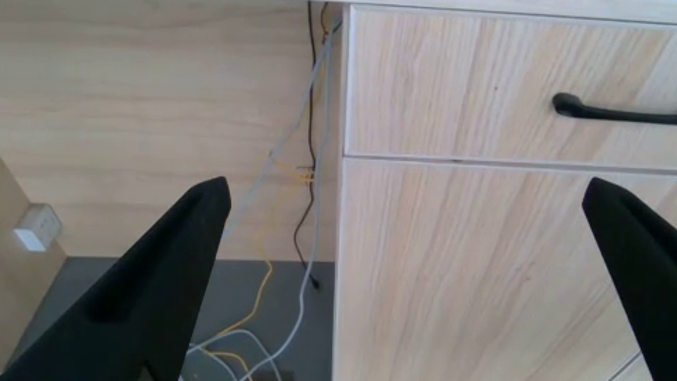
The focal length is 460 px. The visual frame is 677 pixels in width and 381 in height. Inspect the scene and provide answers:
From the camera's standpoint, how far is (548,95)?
0.336 metres

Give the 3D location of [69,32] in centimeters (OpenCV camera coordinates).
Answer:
(-46.0, -27.1, 88.2)

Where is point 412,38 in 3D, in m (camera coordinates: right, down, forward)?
(0.050, -0.098, 0.310)

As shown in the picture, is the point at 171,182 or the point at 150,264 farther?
the point at 171,182

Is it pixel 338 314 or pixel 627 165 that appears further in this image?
pixel 338 314

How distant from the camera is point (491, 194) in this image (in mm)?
409

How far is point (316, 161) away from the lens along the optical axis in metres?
1.038

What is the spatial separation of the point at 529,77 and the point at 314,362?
3.068 ft

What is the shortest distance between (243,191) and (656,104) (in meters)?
0.905

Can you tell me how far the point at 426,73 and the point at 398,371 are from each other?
49.2 centimetres

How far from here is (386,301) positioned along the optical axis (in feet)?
1.772

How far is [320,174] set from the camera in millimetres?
1064

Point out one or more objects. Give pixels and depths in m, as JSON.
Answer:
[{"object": "black drawer handle", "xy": [631, 116], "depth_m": 0.325}]

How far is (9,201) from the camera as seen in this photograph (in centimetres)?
110.4

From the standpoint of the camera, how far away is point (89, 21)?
0.864m

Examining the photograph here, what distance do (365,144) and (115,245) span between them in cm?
110.0

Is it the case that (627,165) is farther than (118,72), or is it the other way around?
(118,72)

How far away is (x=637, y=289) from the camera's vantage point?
0.099m
